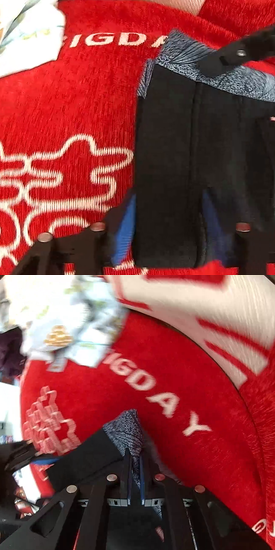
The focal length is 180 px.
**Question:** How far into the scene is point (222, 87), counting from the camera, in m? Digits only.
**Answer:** 0.157

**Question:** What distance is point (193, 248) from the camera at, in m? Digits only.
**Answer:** 0.104

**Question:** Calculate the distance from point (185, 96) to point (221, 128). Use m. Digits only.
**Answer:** 0.042

